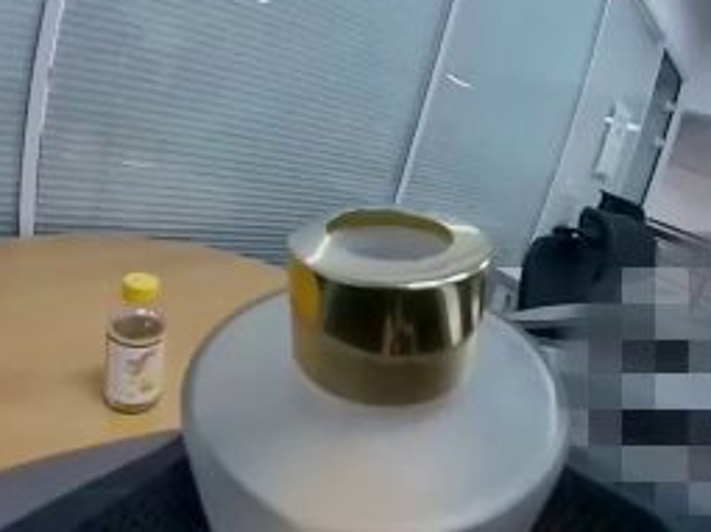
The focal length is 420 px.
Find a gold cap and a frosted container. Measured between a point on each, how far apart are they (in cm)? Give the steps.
Gold cap: at (383, 288), depth ≈ 4.8 cm
Frosted container: at (363, 525), depth ≈ 4.9 cm
Offset across the image ≈ 3.3 cm
Depth offset = 4.9 - 4.8 = 0.1 cm
Total distance = √(offset across the image² + depth offset²) = √(3.3² + 0.1²) = 3.3 cm
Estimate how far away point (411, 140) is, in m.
1.43
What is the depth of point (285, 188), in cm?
120.0
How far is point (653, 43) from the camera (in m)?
2.46
